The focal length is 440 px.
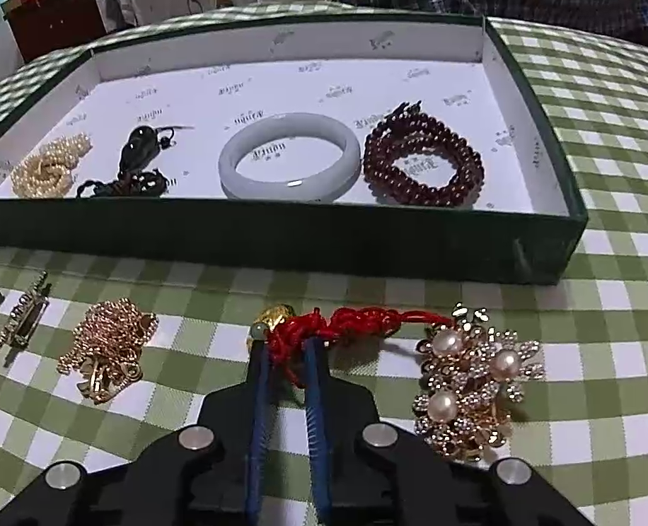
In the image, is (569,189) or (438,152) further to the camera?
(438,152)

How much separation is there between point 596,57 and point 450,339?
33.1 cm

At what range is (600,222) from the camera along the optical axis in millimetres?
171

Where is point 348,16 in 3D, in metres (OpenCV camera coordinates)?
(0.021, -0.176, 0.275)

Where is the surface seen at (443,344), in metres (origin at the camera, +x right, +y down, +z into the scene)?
(0.037, 0.025, 0.127)

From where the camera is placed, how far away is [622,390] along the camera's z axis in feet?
0.390

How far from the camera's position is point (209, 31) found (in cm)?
29.4

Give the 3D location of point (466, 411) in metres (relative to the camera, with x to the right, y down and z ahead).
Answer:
(0.041, 0.042, 0.114)

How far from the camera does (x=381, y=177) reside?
7.15 inches

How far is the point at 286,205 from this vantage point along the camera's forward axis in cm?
13.7

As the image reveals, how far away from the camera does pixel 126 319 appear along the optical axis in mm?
149

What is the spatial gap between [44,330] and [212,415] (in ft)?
0.382

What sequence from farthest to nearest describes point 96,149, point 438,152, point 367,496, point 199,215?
point 96,149 → point 438,152 → point 199,215 → point 367,496

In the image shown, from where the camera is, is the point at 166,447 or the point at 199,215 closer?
the point at 166,447

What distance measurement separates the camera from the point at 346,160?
19.2 centimetres

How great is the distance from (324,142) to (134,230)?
10.9 cm

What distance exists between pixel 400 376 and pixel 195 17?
18.68 inches

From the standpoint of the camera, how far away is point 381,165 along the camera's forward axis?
0.188 meters

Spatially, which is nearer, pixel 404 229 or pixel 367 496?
pixel 367 496

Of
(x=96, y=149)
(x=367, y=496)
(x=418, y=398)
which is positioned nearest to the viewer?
(x=367, y=496)

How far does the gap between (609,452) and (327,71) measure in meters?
0.277

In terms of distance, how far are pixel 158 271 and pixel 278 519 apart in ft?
0.366

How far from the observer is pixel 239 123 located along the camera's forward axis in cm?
24.4
